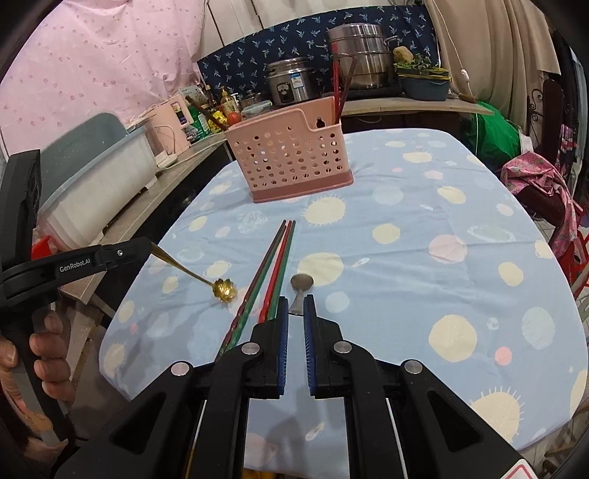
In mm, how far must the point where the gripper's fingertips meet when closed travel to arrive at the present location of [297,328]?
92

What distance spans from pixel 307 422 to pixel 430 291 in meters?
0.162

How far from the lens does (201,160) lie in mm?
621

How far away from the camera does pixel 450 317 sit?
0.542 feet

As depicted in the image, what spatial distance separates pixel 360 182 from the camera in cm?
35.9

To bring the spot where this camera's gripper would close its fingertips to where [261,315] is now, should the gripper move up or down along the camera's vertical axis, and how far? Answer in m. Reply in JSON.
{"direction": "down", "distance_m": 0.034}

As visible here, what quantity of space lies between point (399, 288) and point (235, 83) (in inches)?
59.32

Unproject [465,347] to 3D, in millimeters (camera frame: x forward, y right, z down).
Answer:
(141, 145, 85)

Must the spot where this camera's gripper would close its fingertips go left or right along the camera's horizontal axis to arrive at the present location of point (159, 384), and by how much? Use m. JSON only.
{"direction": "left", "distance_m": 0.044}

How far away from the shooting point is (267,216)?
1.210ft

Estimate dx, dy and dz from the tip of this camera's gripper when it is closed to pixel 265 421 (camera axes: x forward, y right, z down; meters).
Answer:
(0.021, -0.027, 0.110)

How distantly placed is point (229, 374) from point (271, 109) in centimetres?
127.4

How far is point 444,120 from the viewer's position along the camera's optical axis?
2.242 ft

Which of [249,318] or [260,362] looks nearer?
[260,362]

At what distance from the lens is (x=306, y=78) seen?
86.8 cm

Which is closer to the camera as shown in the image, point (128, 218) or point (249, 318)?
point (249, 318)

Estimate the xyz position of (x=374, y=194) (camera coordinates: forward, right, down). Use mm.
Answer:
(326, 120, -81)

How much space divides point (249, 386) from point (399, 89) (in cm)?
109.3

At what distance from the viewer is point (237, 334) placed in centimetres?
22.0

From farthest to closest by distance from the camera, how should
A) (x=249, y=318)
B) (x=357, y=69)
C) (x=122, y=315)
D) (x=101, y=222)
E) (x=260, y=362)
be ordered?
1. (x=357, y=69)
2. (x=101, y=222)
3. (x=122, y=315)
4. (x=249, y=318)
5. (x=260, y=362)

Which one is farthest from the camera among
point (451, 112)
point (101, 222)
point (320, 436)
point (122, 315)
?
point (451, 112)

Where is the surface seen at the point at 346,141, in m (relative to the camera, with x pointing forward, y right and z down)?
(0.527, 0.128, -0.269)

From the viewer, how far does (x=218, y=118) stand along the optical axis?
3.412 feet

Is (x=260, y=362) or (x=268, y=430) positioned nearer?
(x=260, y=362)

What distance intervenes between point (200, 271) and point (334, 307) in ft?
0.684

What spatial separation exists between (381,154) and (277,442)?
487mm

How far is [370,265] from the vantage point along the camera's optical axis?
23.9 cm
